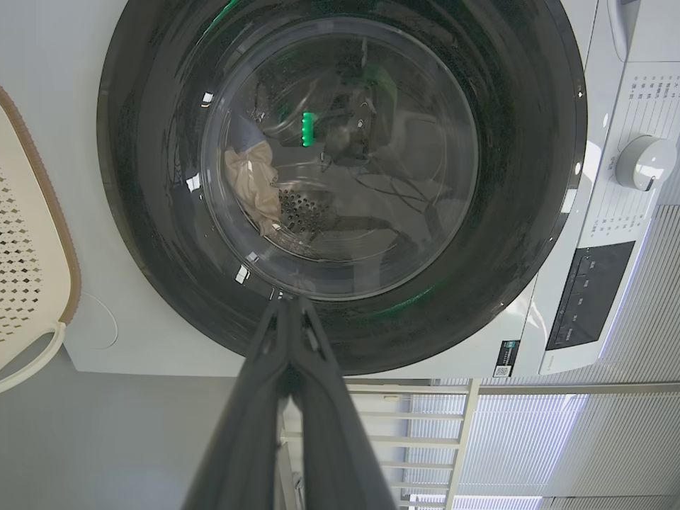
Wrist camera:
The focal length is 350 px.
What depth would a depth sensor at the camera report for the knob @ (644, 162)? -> 0.354 m.
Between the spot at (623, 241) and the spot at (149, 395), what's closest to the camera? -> The spot at (623, 241) is closer.
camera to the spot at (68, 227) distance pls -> 0.400 m from the camera.
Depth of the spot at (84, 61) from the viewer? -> About 0.313 m from the camera.
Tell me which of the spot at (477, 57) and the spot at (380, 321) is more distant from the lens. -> The spot at (380, 321).
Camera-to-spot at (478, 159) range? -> 0.359 m, roughly.
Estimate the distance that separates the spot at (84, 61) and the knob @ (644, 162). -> 0.565 m
